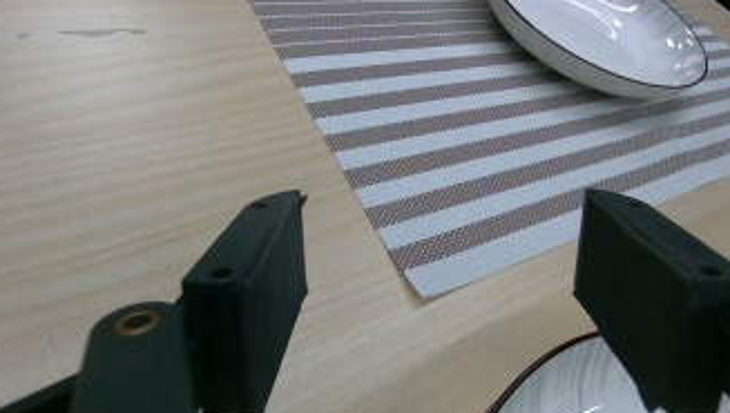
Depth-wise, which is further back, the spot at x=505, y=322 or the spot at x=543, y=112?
The spot at x=543, y=112.

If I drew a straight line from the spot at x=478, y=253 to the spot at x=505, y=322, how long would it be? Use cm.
3.3 cm.

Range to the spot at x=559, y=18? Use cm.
37.0 cm.

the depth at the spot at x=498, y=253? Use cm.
22.0 cm.

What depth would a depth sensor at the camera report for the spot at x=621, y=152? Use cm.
29.1 cm.

